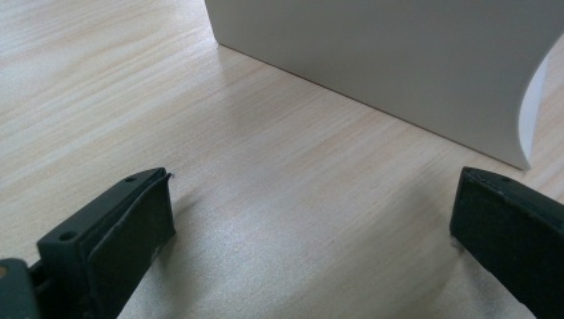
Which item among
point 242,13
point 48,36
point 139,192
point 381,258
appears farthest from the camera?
point 48,36

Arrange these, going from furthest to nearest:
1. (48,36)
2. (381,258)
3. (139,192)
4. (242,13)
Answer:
(48,36) → (242,13) → (381,258) → (139,192)

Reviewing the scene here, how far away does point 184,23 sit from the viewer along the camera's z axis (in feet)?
0.475

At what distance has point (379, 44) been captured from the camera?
96 mm

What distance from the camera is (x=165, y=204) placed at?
83mm

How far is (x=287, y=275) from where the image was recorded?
0.092 meters

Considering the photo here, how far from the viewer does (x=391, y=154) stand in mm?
111

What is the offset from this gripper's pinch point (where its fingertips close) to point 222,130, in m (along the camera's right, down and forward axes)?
(-0.033, -0.019, 0.002)

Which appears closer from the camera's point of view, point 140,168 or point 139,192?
point 139,192

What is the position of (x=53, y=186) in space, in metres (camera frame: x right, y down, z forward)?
(-0.084, 0.010, 0.105)

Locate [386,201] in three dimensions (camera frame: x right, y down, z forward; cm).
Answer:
(3.7, 1.5, 10.3)

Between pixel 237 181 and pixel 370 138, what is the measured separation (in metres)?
0.054

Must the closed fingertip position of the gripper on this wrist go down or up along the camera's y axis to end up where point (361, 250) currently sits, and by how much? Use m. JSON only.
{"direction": "down", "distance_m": 0.023}

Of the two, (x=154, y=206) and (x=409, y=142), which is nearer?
(x=154, y=206)

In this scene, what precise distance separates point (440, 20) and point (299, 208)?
0.071 m

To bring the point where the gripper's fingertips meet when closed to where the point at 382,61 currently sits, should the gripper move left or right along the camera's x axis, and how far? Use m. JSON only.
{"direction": "right", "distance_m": 0.025}

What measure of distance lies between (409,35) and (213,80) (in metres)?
0.080

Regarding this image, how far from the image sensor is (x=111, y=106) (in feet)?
0.398

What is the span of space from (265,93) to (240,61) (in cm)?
2.2

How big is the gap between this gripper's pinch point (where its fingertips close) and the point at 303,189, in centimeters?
1.0

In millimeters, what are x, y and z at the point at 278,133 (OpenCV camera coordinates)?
(-1, -10, 115)

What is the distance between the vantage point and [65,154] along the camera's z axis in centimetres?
11.1

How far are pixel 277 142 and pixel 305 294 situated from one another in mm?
55

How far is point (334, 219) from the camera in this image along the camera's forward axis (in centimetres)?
10.0

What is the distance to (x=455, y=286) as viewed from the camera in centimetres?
9.0

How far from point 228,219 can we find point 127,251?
1.47 inches

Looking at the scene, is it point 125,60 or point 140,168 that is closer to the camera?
point 140,168
